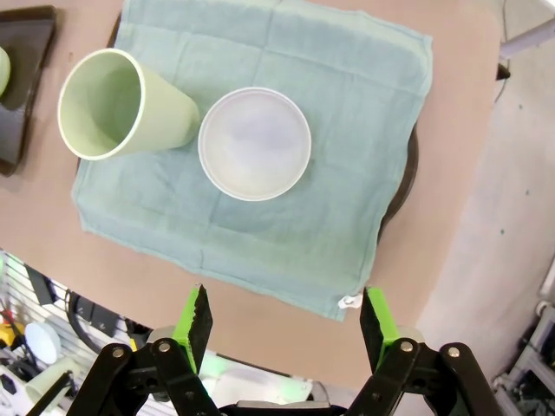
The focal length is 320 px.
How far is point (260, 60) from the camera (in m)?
0.335
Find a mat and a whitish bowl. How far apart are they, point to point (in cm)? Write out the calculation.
Mat: pixel (347, 70), depth: about 32.6 cm
Whitish bowl: pixel (253, 143), depth: about 34.9 cm
Offset in the image plane: about 13.4 cm
Depth offset = 34.9 - 32.6 = 2.3 cm
Total distance = sqrt(offset in the image plane^2 + depth offset^2) = sqrt(13.4^2 + 2.3^2) = 13.6 cm
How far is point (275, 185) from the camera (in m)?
0.326
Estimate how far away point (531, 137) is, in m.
1.154
